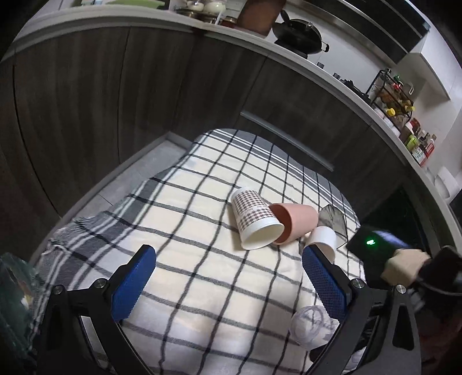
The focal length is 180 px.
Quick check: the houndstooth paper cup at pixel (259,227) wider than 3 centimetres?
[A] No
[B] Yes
B
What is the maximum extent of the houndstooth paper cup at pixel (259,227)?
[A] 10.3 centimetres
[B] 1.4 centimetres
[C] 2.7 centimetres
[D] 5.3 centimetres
A
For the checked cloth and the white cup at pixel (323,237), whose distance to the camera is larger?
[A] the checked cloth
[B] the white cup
B
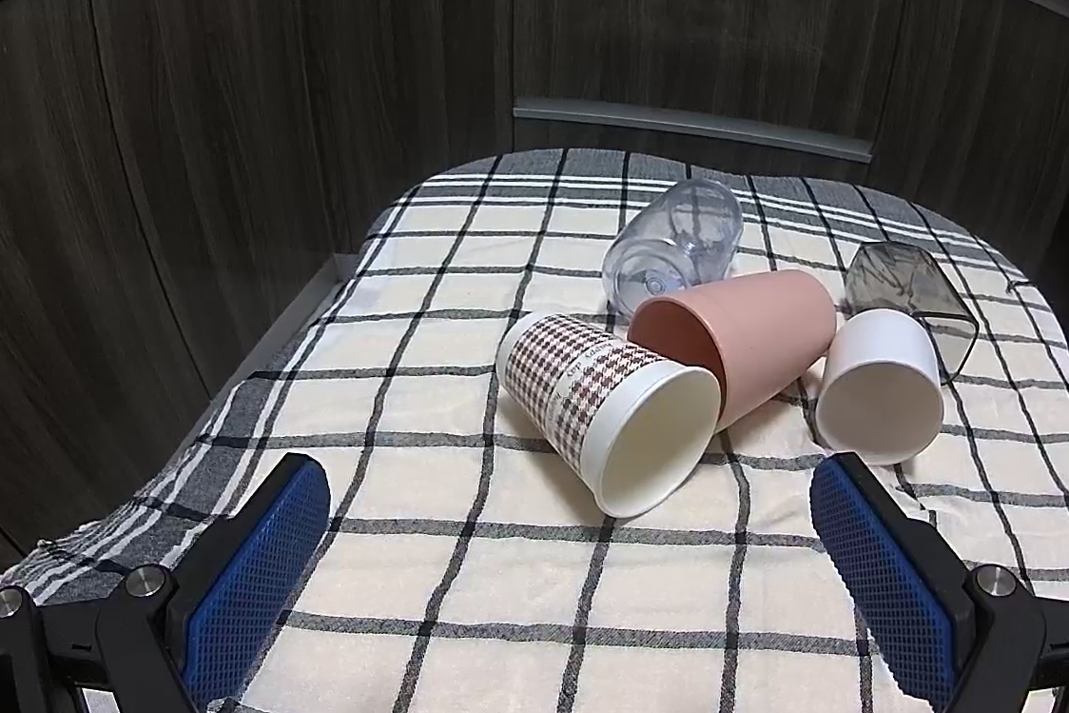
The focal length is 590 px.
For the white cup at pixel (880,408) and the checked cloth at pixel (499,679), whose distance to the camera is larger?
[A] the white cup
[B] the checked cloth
A
